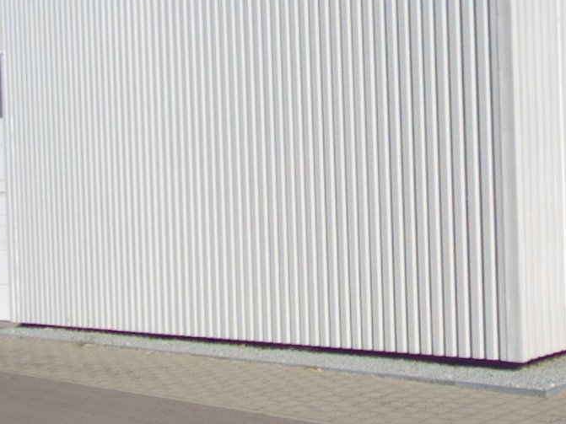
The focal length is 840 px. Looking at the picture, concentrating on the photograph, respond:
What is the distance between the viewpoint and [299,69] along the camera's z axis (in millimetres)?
9214

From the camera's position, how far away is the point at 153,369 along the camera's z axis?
898cm

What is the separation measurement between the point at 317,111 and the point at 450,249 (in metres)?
2.19

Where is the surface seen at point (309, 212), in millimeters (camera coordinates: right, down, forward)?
(296, 13, 9070)

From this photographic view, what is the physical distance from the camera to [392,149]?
8.29 m

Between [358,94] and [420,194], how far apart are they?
4.12 ft

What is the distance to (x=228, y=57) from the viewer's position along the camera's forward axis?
10.1 m

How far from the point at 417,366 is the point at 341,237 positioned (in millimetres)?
1572

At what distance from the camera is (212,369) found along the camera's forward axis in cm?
881

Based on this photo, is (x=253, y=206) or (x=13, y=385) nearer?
(x=13, y=385)

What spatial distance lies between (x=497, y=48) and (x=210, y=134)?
400 centimetres

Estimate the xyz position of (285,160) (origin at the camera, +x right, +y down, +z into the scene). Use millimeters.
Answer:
(44, -551, 9382)

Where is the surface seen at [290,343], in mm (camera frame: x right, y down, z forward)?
(102, 1413, 9290)

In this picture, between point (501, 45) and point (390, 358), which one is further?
point (390, 358)

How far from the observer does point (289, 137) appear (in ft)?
30.6

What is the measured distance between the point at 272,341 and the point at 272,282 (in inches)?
25.3

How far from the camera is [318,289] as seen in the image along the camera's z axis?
9.01 meters

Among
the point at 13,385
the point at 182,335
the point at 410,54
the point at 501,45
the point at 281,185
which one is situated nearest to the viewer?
the point at 501,45

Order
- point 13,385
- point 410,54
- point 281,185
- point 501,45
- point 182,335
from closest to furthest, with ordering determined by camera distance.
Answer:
1. point 501,45
2. point 410,54
3. point 13,385
4. point 281,185
5. point 182,335

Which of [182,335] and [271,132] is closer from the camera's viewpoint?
[271,132]

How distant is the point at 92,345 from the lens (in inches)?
447

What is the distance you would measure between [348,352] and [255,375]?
3.64 ft

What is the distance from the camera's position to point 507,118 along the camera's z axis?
7.35 metres
